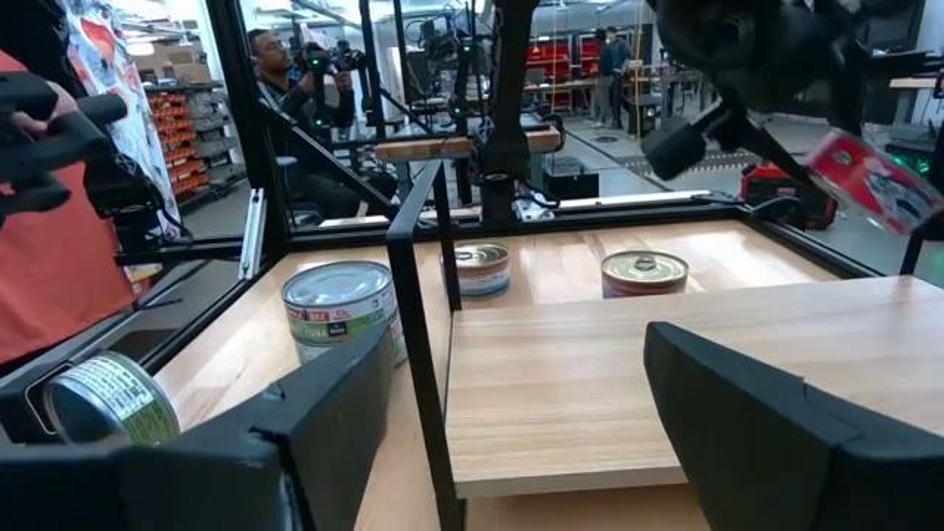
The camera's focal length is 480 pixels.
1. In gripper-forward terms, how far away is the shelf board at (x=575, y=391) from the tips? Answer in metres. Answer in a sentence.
The approach depth from the fingertips to the shelf board at (x=575, y=391) is about 0.157 m.
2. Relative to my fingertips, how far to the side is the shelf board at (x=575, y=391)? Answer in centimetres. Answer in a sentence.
To line the gripper up with the shelf board at (x=575, y=391), it needs to move 5.3 cm to the right.
